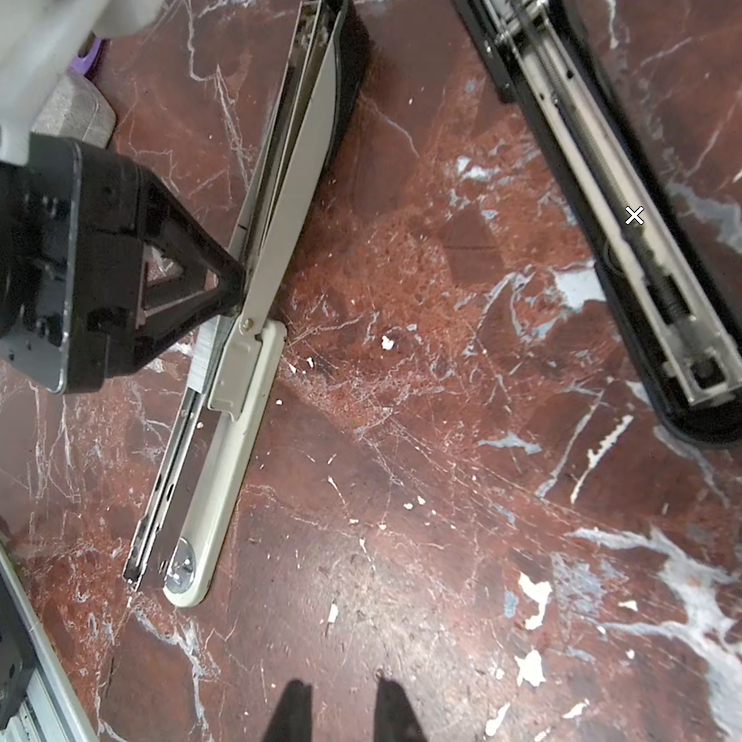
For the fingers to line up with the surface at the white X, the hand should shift 86 mm right.
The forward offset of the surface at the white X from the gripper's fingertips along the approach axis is 84 mm.
